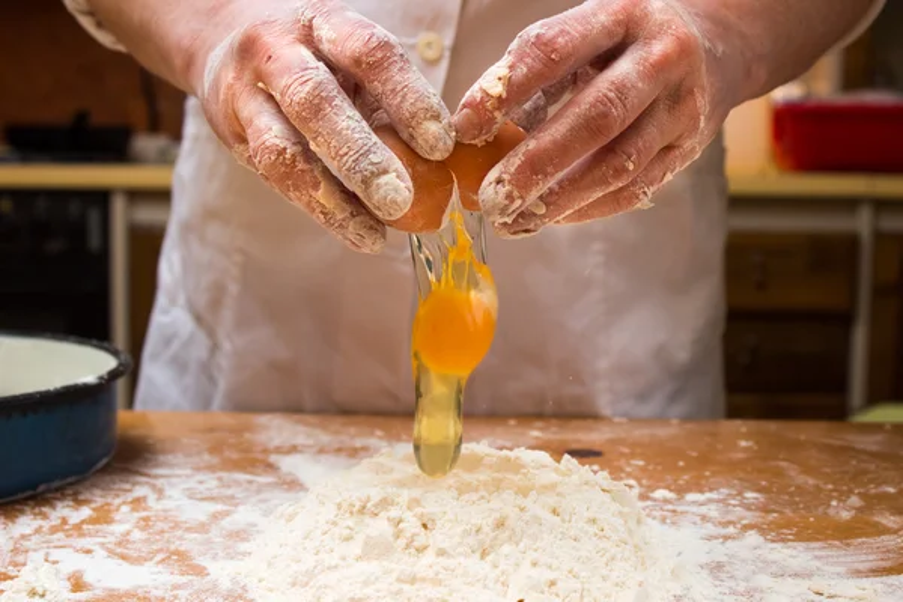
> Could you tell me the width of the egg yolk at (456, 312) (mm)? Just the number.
31
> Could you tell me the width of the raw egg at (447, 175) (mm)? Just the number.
45
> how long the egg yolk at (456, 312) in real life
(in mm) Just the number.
66
